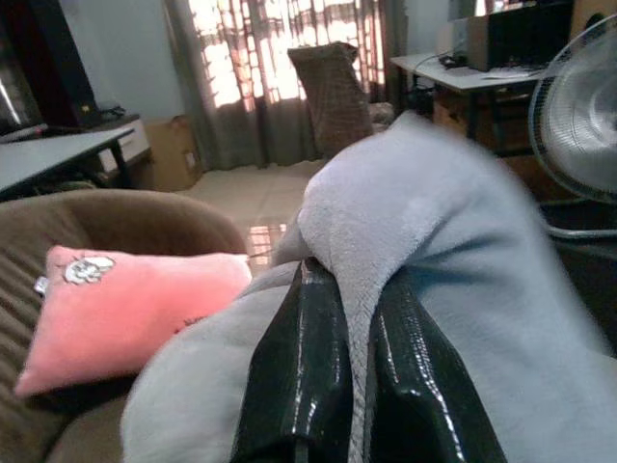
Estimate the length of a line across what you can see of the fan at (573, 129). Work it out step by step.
Real span ~ 47.1 cm
Edges: (573, 40), (573, 238)
Span in the image = 238 - 40 = 198 px
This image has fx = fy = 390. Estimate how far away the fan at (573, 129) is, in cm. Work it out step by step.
Distance = focal length * real span / span in the image = 390 * 47.1 / 198 = 92.8 cm
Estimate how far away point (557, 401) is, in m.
0.093
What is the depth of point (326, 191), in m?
0.101
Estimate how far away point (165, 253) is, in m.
0.833
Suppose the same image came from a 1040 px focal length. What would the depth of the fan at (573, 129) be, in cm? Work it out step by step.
Distance = focal length * real span / span in the image = 1040 * 47.1 / 198 = 247.4 cm
